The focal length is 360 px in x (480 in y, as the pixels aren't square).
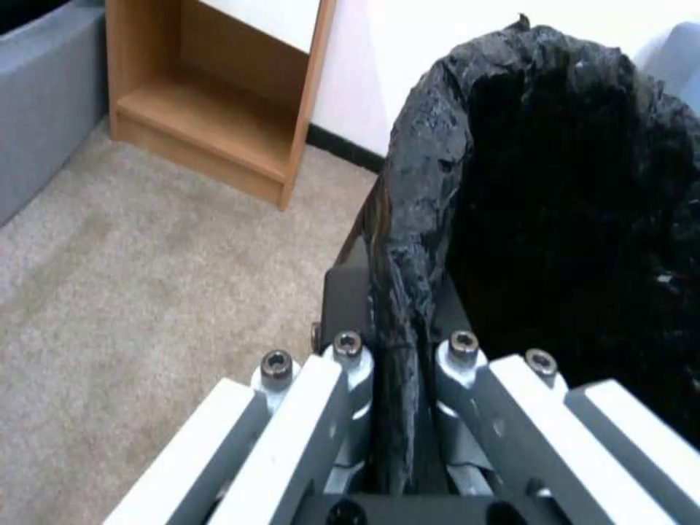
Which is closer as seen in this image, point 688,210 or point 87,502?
point 688,210

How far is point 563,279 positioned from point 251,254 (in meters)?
0.589

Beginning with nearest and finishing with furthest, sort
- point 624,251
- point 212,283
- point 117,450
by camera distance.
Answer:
point 624,251, point 117,450, point 212,283

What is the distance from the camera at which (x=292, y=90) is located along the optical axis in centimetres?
100.8

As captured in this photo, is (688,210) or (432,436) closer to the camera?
(432,436)

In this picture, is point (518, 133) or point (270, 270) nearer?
point (518, 133)

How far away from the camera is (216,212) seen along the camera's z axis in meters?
0.746

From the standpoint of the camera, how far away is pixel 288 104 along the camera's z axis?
3.366 feet

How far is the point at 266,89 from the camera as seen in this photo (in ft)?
3.320

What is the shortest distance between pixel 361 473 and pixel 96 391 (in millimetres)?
496

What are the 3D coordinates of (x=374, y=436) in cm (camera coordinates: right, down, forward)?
(0.7, 3.5, 9.5)

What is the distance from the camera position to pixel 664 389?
0.206m

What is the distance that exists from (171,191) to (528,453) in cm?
79.1

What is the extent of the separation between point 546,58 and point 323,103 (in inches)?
37.15

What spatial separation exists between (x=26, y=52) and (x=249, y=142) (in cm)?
39.2

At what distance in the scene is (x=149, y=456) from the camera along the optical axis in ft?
1.422

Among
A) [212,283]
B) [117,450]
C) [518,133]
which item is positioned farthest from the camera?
[212,283]

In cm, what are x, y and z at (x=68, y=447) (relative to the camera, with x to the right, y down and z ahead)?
(-32.6, 16.3, 41.0)

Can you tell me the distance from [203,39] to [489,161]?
1009 mm

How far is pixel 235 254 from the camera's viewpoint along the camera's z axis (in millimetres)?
692

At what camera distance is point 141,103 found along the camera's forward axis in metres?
0.774

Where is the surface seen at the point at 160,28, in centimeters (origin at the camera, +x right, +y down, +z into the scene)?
(-45.0, -41.9, 84.6)

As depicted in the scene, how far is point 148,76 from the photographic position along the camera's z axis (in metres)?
0.837
